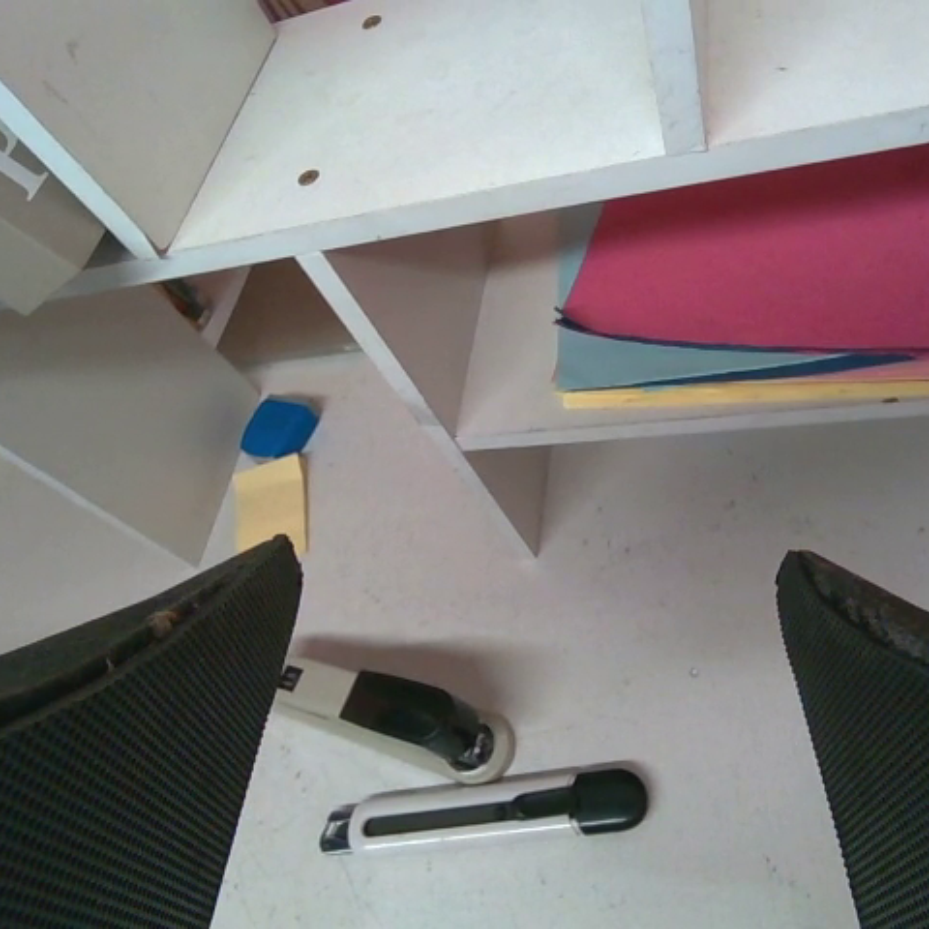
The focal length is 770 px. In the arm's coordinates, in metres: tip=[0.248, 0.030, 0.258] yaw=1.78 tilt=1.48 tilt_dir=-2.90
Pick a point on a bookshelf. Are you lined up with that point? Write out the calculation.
Bookshelf: pixel (395, 146)
Going straight down, the gripper lands at: (707, 808)
Offset right in the image ≈ -0.052 m
Offset up in the image ≈ 0.162 m
Image right, in the arm's axes = (cos(yaw), sin(yaw)) = (cos(1.78), sin(1.78)) = (-0.208, 0.978)
Image up, in the arm's axes = (-sin(yaw), cos(yaw)) = (-0.978, -0.208)
Move = offset right · image right + offset up · image up = -0.052 · (-0.208, 0.978) + 0.162 · (-0.978, -0.208) = (-0.148, -0.085) m
New position = tip + move = (0.248, 0.030) + (-0.148, -0.085) = (0.100, -0.055) m
Length of the move = √((-0.148)² + (-0.085)²) = 0.171 m
Lined up (within 0.02 m)? 0.171 ≥ 0.02, so no
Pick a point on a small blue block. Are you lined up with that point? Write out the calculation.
Small blue block: pixel (279, 430)
Going straight down, the gripper lands at: (707, 808)
Offset right in the image ≈ -0.271 m
Offset up in the image ≈ 0.257 m
Image right, in the arm's axes = (cos(yaw), sin(yaw)) = (cos(1.78), sin(1.78)) = (-0.208, 0.978)
Image up, in the arm's axes = (-sin(yaw), cos(yaw)) = (-0.978, -0.208)
Move = offset right · image right + offset up · image up = -0.271 · (-0.208, 0.978) + 0.257 · (-0.978, -0.208) = (-0.195, -0.318) m
New position = tip + move = (0.248, 0.030) + (-0.195, -0.318) = (0.053, -0.288) m
Length of the move = √((-0.195)² + (-0.318)²) = 0.373 m
Lined up (within 0.02 m)? 0.373 ≥ 0.02, so no
